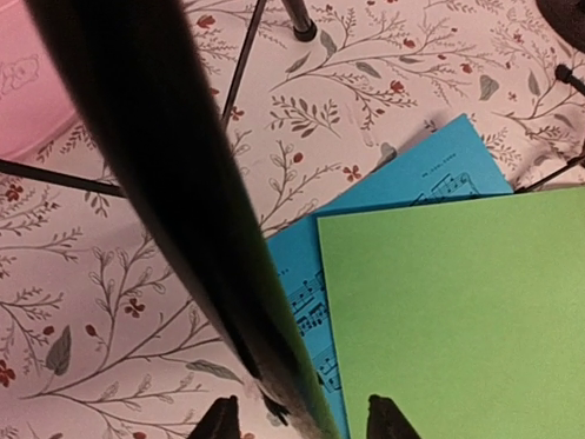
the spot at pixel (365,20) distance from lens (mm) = 317
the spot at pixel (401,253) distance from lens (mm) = 250
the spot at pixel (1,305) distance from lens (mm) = 219
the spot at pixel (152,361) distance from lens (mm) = 222
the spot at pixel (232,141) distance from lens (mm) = 269
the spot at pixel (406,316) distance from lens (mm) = 242
